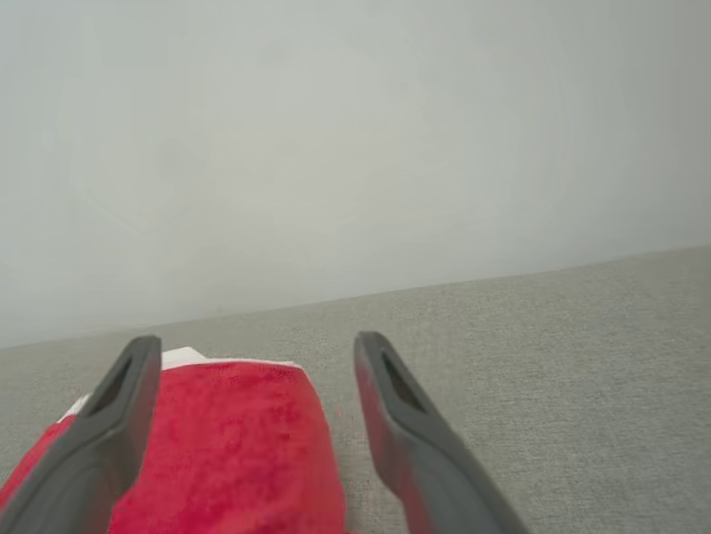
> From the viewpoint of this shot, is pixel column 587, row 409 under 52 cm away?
Yep
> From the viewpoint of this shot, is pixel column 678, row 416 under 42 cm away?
Yep
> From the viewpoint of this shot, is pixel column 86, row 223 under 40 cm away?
Nope
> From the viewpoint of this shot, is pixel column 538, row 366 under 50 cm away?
Yep
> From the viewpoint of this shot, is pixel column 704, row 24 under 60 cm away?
Yep
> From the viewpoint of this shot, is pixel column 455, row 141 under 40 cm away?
Nope
